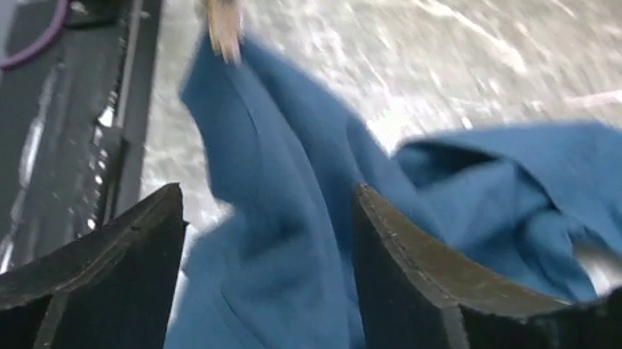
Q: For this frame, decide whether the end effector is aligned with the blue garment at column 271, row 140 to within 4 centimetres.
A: yes
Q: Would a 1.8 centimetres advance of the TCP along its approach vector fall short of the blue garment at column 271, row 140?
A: yes
